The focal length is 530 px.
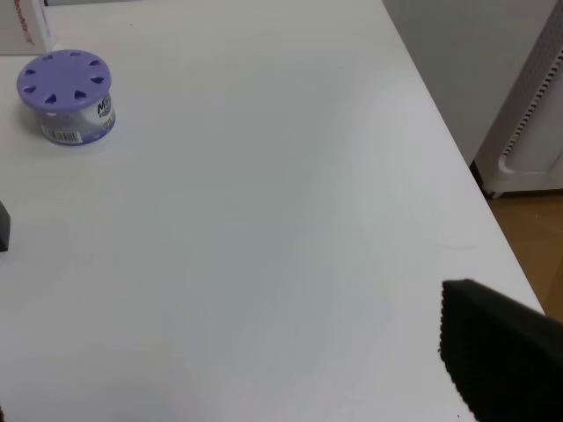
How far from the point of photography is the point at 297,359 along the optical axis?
36.4 cm

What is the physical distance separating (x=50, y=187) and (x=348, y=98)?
290 millimetres

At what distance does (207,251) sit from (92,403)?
131mm

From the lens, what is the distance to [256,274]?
40.3cm

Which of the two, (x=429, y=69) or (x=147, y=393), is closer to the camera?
(x=147, y=393)

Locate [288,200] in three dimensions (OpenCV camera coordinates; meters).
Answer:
(0.004, -0.009, 0.451)

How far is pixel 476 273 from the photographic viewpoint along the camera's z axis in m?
0.418

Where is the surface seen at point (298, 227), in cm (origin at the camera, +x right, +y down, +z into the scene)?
(1.3, 1.3, 43.4)

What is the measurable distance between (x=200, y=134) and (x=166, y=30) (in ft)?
0.542

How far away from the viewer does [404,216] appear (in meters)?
0.450

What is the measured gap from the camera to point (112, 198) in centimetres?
43.7

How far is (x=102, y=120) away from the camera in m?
0.468

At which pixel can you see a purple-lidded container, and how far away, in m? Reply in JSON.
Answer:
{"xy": [66, 98], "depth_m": 0.439}

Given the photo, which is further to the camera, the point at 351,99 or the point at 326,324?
the point at 351,99

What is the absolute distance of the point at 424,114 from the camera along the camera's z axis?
532mm

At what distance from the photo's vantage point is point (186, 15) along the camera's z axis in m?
0.606

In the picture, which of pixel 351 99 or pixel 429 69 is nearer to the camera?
pixel 351 99

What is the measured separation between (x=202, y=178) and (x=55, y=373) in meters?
0.189
